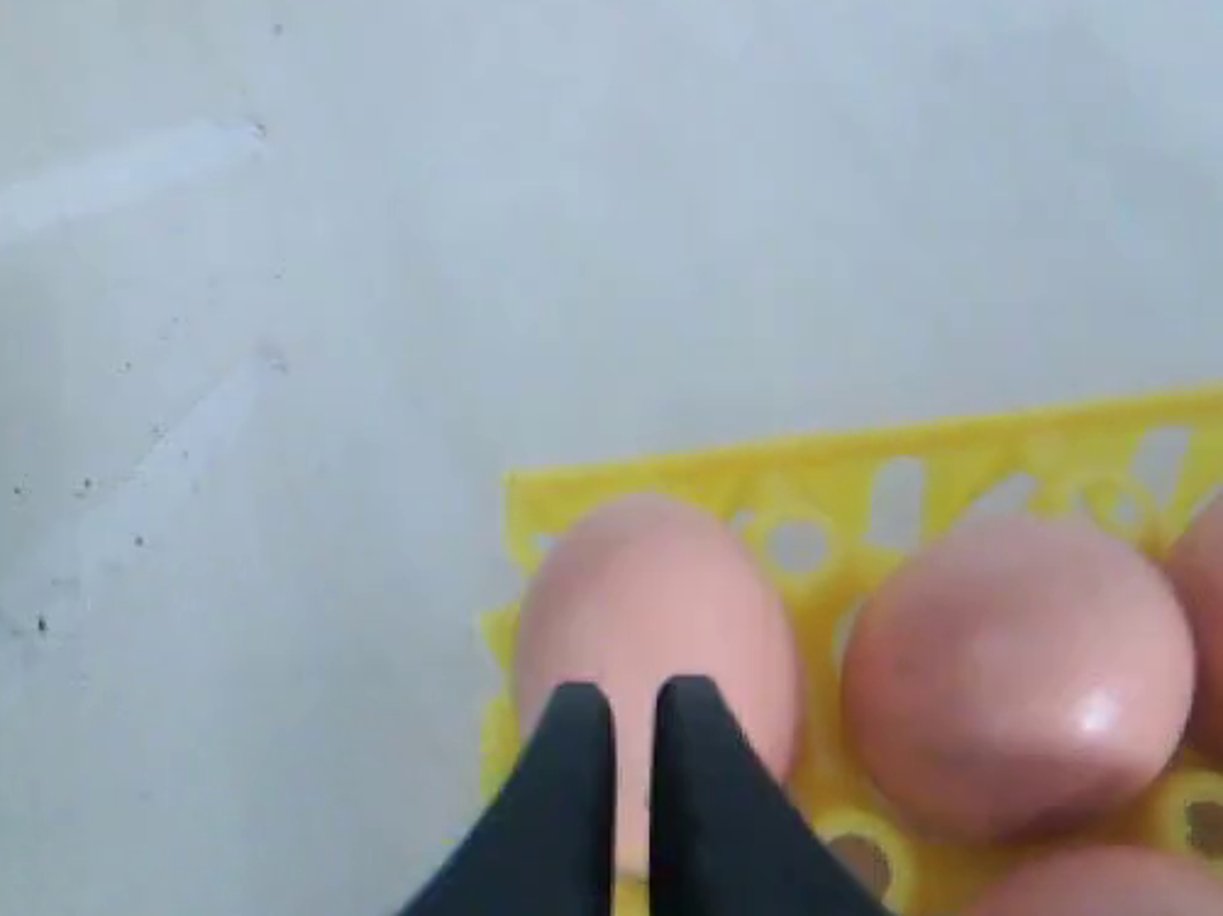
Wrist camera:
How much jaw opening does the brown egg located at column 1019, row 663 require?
4.5 cm.
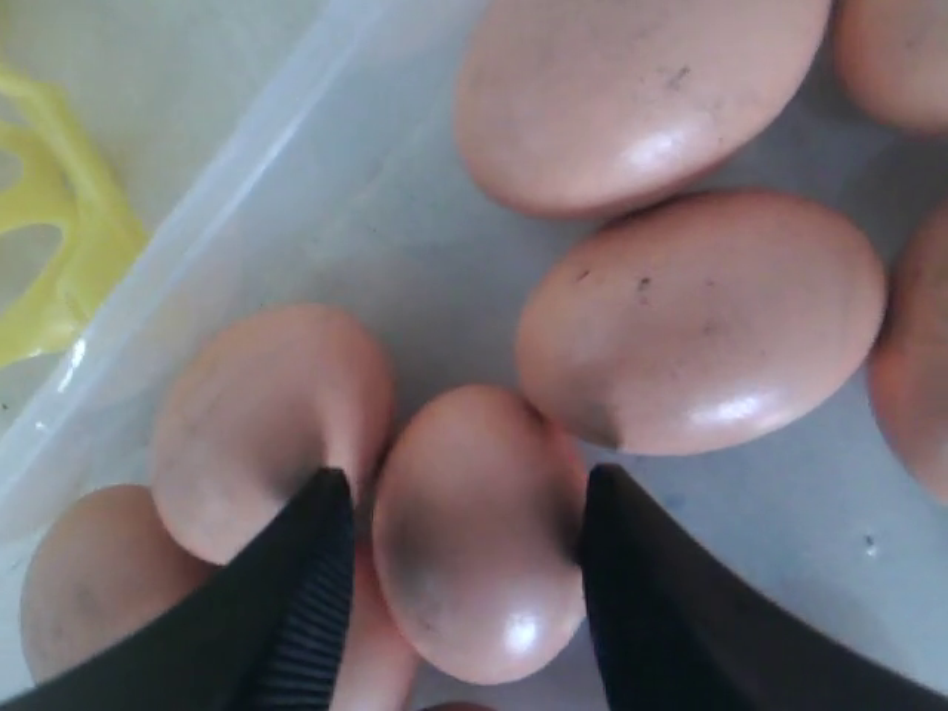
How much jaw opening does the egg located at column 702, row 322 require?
3.7 cm.
